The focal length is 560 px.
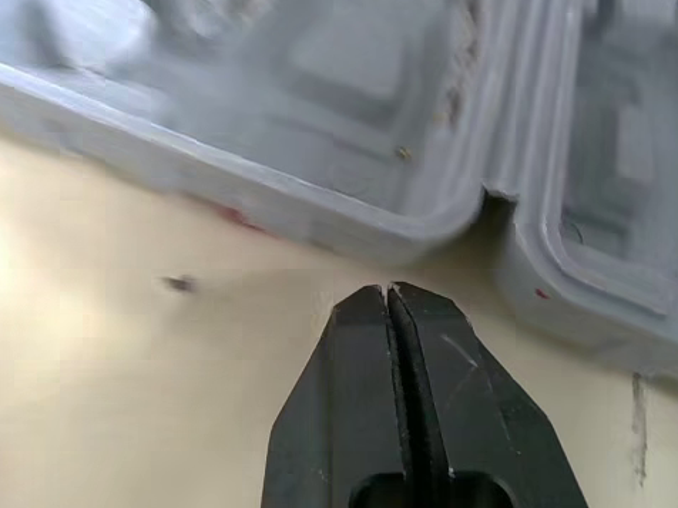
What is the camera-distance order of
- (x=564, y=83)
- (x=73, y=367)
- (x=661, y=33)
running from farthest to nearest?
(x=661, y=33), (x=564, y=83), (x=73, y=367)

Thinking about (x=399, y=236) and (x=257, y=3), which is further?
(x=257, y=3)

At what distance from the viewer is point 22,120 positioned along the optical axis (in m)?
0.108

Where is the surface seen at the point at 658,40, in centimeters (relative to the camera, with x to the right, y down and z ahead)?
(8.7, -5.8, 15.1)

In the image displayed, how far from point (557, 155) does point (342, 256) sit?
47 millimetres

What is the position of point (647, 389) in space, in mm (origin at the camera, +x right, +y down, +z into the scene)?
(62, 27, 113)

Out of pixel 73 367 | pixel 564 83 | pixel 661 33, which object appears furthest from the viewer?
pixel 661 33

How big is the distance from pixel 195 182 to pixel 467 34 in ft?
0.238

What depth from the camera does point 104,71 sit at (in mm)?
115

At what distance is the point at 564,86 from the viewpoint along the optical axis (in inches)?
4.75

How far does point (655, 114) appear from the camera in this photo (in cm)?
14.0

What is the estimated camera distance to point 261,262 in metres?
0.109

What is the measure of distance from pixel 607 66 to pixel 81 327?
0.449 feet

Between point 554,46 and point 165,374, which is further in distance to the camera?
point 554,46

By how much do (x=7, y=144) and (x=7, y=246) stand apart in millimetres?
22

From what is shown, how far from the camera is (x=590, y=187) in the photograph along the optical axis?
4.96 inches

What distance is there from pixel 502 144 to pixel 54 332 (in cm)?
9.0

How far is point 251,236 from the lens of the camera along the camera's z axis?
0.111 m

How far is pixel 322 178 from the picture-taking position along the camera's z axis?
116 millimetres

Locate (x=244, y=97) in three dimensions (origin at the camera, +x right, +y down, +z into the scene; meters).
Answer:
(-0.020, -0.034, 0.121)

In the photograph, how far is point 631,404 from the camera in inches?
4.34

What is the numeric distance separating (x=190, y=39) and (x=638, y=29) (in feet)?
0.388
